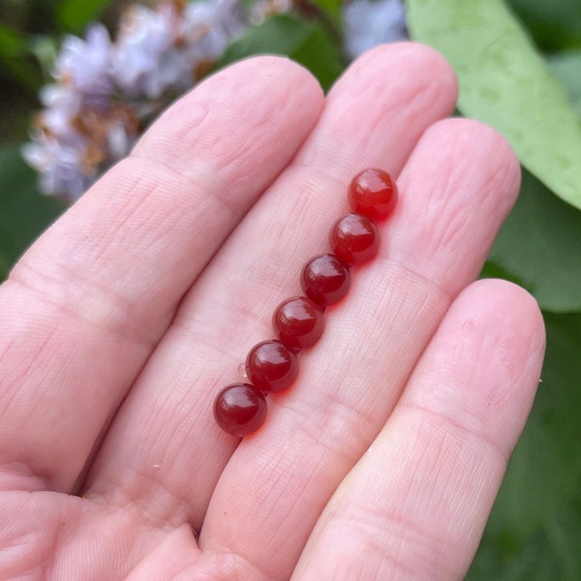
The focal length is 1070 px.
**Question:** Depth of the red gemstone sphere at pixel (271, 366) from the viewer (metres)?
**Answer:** 0.156

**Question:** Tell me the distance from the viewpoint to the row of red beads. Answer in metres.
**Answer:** 0.160

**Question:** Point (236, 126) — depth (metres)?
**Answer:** 0.166

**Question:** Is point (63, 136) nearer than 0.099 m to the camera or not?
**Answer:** No.

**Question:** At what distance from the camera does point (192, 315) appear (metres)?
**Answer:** 0.163

